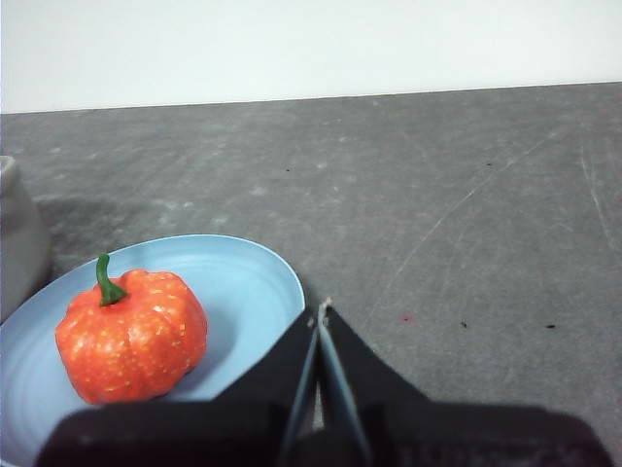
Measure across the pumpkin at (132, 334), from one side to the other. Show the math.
Real size ≈ 5.6 cm
Edges: (118, 302), (158, 395)
Apparent size = √((158 - 118)² + (395 - 302)²) = 101 px
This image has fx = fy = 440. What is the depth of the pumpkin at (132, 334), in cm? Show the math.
Depth = focal length × real size / apparent size = 440 × 5.6 / 101 = 24.4 cm
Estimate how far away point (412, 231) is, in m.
0.383
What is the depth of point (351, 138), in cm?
57.6
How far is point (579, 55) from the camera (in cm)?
65.0
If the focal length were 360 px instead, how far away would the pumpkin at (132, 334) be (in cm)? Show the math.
Depth = focal length × real size / apparent size = 360 × 5.6 / 101 = 20.0 cm
